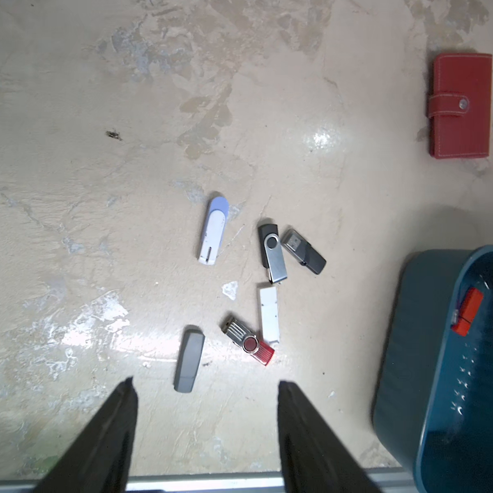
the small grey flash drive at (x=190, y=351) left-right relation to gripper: left
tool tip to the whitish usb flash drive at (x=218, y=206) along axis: 17.8 centimeters
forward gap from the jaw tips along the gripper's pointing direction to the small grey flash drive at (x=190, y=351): 12.1 centimeters
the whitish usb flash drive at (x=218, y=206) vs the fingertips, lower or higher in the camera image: higher
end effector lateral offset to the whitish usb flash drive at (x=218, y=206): 0.4 centimeters to the right
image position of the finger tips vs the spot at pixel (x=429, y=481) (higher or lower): higher
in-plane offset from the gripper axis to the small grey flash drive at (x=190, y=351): 2.2 centimeters to the left, 11.2 centimeters down
